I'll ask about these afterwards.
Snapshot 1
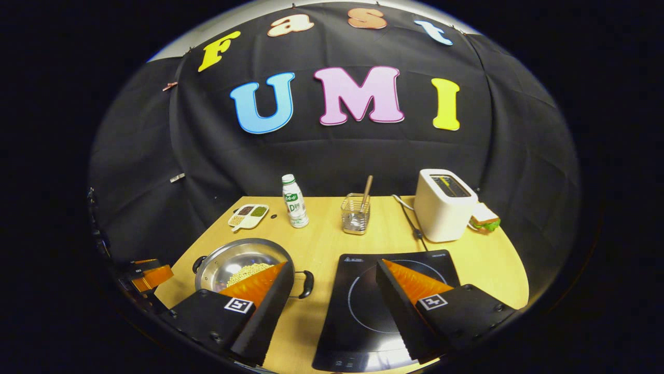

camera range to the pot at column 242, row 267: 14.5 inches
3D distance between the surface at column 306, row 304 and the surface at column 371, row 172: 27.5 inches
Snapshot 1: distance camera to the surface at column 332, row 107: 25.6 inches
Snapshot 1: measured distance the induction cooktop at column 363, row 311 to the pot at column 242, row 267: 13.3 inches
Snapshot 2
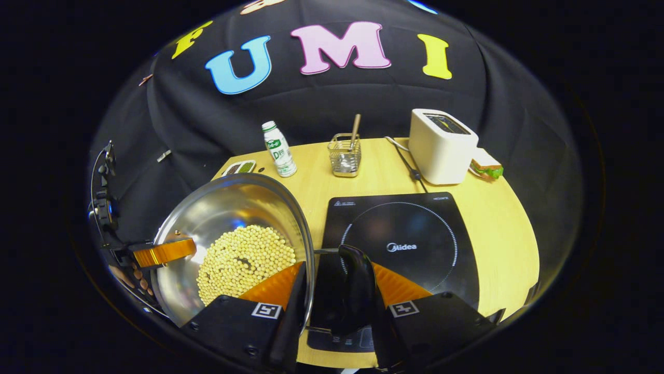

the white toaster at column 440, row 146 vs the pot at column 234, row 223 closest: The pot
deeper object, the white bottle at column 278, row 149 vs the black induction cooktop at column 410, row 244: The white bottle
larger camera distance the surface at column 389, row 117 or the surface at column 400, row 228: The surface at column 389, row 117
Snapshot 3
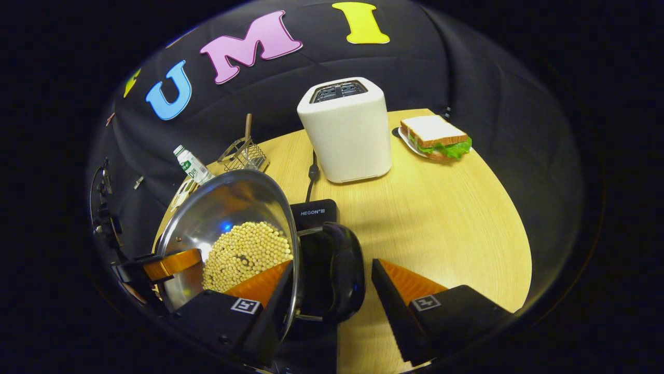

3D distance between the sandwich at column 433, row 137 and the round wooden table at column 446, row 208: 5.5 inches
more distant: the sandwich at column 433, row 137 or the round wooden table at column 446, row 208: The sandwich
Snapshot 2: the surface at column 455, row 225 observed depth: 9.7 inches
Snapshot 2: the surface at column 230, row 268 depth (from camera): 6.6 inches
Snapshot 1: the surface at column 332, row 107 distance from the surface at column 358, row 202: 18.9 inches
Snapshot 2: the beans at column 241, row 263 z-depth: 6.8 inches
